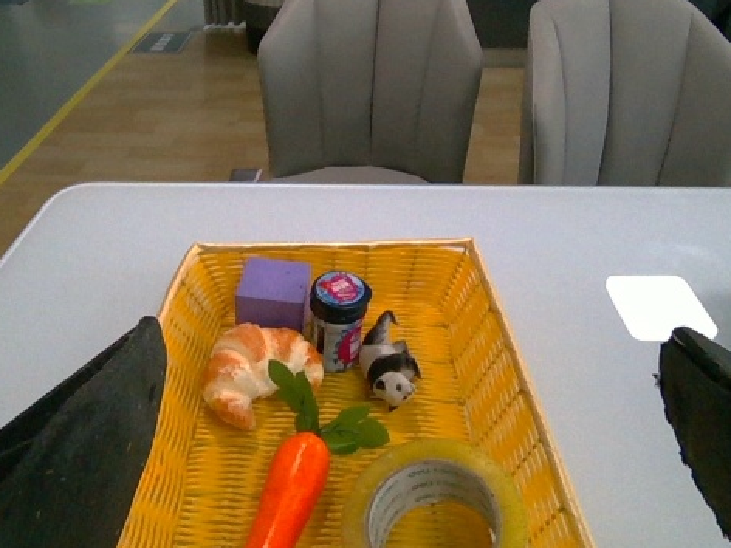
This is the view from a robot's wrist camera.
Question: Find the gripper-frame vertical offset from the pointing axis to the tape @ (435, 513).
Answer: Down 12.8 inches.

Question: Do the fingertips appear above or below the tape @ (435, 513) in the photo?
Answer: Above.

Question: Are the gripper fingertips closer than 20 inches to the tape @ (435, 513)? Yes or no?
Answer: Yes.

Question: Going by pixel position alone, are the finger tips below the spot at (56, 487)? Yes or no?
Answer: No.

